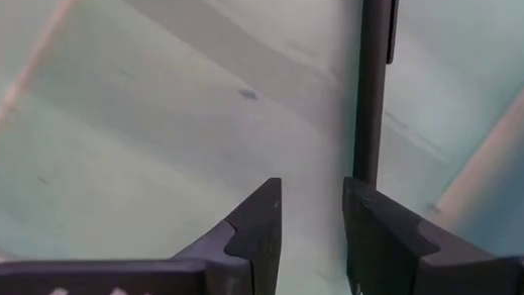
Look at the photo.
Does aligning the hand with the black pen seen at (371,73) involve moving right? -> yes
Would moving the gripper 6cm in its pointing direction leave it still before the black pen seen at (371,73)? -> no
